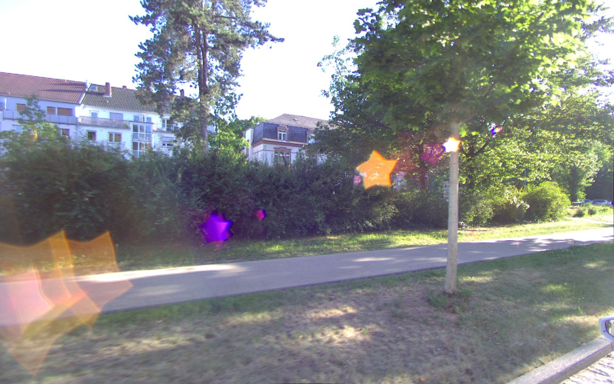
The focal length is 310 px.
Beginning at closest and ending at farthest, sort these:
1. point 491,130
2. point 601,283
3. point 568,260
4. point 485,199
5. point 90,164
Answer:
point 491,130
point 601,283
point 90,164
point 568,260
point 485,199

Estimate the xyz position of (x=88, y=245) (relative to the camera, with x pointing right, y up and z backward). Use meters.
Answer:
(-4.42, -0.99, -6.29)

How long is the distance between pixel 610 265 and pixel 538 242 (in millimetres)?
3436

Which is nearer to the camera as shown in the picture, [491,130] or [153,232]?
[491,130]

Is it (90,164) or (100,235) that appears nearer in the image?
(100,235)

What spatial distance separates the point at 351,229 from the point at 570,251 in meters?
6.23

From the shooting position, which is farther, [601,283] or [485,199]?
[485,199]

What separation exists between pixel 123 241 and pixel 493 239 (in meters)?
11.4

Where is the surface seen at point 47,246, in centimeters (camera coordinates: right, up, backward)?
(-504, -96, -606)

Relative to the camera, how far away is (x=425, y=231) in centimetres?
1198

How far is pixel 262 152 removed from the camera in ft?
169

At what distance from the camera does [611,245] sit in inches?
400

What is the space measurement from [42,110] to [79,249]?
46.9m

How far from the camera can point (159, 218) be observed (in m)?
6.87

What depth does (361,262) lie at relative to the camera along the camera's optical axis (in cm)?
753

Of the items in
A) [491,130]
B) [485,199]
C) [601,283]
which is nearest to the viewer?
[491,130]

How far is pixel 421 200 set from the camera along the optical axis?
12.8 m

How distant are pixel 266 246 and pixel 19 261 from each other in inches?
203

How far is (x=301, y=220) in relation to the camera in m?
8.92

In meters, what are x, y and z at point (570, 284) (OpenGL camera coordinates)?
(4.99, -1.65, -6.02)

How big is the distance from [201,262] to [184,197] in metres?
1.54

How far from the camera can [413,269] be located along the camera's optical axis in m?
6.82

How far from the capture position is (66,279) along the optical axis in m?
5.98
